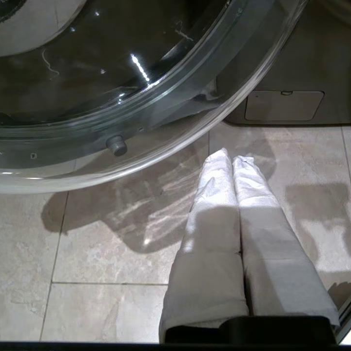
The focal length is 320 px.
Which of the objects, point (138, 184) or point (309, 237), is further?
point (138, 184)

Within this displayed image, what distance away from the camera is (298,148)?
75.5 cm

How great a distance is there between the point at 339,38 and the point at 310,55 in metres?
0.053

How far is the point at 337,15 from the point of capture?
0.483 m

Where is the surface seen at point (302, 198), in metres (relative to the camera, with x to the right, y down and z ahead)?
(0.291, 0.052, 0.704)

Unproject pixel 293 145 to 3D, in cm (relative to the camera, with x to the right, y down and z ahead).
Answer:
(28.8, -7.5, 76.0)

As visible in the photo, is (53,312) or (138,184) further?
(138,184)

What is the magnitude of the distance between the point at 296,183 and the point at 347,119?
20.1 centimetres

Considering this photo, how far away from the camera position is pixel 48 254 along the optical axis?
71.3cm

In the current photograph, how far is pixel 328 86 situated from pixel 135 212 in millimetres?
494

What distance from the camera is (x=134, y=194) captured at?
0.750 m

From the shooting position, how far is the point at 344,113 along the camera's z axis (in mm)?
704

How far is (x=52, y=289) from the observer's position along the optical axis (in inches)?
26.84

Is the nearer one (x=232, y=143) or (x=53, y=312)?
(x=53, y=312)

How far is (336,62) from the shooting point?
567 millimetres

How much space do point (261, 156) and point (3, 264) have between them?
62.9 centimetres

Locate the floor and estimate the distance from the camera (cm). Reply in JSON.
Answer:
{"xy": [11, 243], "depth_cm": 73.3}

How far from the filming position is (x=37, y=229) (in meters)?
0.741
